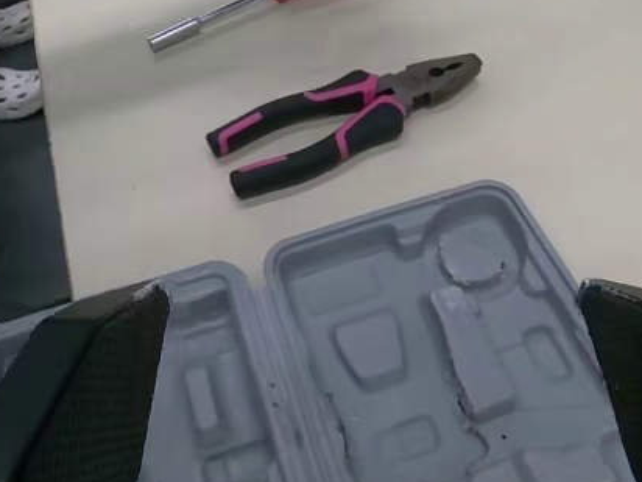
Operator: How far off is point [313, 133] from whoever took this picture? No need to be exact.
Robot: 0.33m
Operator: Tell me how far into the scene point [490, 130] sits, measured from the camera. No need to be exact.
Robot: 0.33m
Operator: What's the camera's distance to point [510, 367]? No need to be exact.
Robot: 0.24m
Operator: How far away from the viewer does point [318, 186] sit? No need to be exact.
Robot: 0.31m
Operator: closer one? point [402, 58] / point [164, 197]
Robot: point [164, 197]
Operator: Please report the distance between the lens and point [486, 41]. No need to be exact.
Robot: 0.37m
